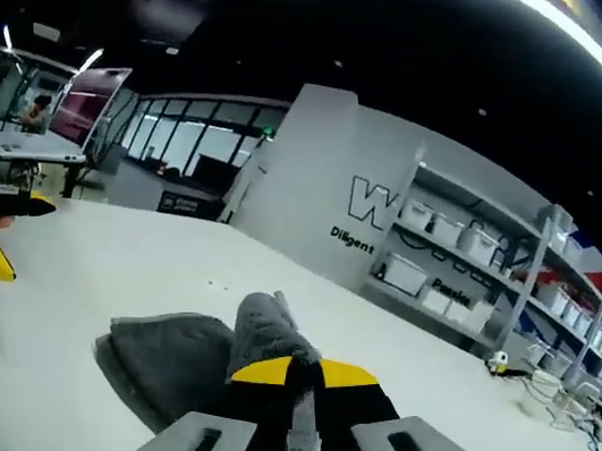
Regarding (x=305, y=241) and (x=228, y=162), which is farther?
(x=228, y=162)

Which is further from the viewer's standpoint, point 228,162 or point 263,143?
point 228,162

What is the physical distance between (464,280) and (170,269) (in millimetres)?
2721

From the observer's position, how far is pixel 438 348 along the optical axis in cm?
64.5

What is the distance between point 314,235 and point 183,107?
171.67 inches

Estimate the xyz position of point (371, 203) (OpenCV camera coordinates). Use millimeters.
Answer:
(779, -254, 2584)

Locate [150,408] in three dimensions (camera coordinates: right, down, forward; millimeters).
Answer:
(-129, 150, 126)

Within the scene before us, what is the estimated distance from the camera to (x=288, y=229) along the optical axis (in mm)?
2825

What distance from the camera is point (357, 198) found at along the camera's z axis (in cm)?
263.4

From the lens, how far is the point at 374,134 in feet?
8.653

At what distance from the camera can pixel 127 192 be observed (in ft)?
6.994

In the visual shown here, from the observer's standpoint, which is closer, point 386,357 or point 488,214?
point 386,357

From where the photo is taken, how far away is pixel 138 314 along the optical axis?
246mm

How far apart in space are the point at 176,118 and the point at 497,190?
19.600 ft

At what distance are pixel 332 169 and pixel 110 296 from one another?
268.3 cm

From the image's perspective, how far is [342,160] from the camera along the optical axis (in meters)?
2.717

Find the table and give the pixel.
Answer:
(59,296)

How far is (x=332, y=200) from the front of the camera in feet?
8.910
